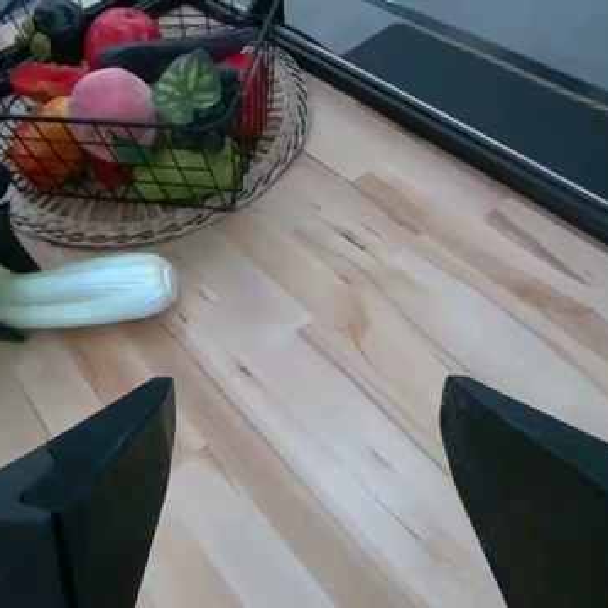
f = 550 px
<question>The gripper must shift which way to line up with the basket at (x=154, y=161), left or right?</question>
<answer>Left.</answer>
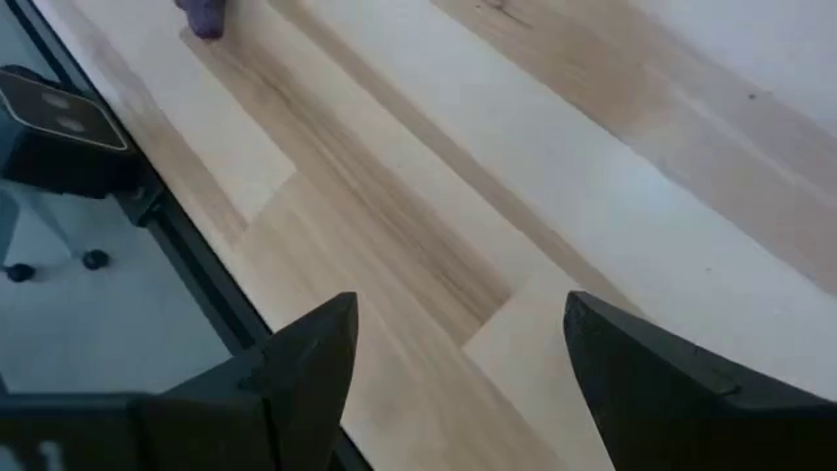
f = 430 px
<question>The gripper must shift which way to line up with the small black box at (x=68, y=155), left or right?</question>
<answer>Left.</answer>
